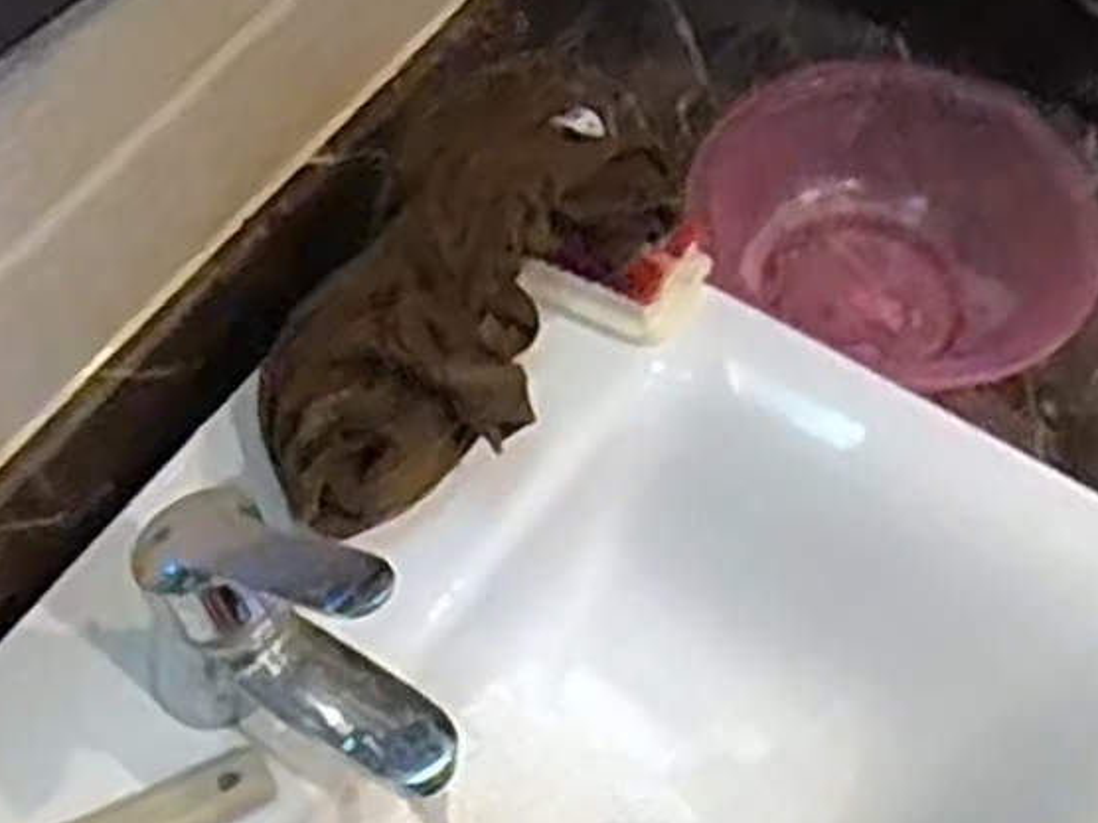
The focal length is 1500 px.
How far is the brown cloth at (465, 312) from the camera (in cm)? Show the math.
Endpoints: (613, 79), (295, 519)
Real size ≈ 21.5 cm
Size in pixels = √((613 - 295)² + (519 - 79)²) = 543 px
Depth = focal length × real size / size in pixels = 1500 × 21.5 / 543 = 59.4 cm
